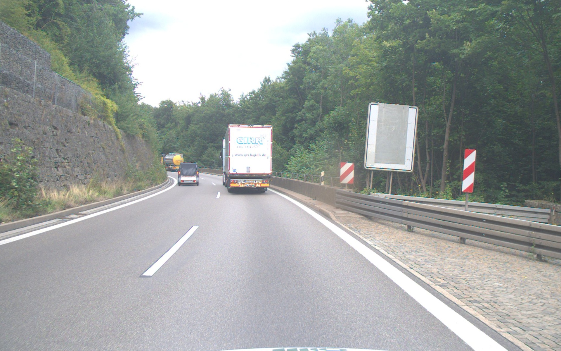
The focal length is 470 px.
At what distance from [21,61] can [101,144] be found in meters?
7.08

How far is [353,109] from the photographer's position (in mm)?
39099

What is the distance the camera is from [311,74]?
204 feet

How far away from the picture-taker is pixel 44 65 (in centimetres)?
2211

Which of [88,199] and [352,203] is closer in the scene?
[352,203]

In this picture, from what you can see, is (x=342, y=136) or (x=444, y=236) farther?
(x=342, y=136)

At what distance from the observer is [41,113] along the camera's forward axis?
17445 millimetres

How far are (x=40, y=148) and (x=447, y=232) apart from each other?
13.7 meters

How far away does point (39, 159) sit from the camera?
16370 mm

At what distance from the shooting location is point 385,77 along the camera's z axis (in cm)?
2544

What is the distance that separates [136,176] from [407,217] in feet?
78.4

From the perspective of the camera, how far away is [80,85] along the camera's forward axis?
2541 cm

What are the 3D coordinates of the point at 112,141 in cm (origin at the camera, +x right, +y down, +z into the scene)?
(-1011, -176, 2771)

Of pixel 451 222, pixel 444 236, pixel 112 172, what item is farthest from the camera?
pixel 112 172

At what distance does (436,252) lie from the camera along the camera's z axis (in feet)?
31.3

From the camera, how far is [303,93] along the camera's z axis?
6726 cm

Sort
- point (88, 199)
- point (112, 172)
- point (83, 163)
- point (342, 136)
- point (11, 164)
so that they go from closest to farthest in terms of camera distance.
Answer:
point (11, 164)
point (88, 199)
point (83, 163)
point (112, 172)
point (342, 136)

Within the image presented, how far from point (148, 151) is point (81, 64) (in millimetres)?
13147

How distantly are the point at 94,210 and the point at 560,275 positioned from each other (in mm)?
15321

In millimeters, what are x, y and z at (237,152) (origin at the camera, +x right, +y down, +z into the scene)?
(-2721, -1064, 26715)

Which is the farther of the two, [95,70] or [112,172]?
[95,70]

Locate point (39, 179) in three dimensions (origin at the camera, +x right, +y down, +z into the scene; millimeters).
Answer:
(-7312, 192, 14028)

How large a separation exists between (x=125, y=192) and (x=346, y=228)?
16.3 metres
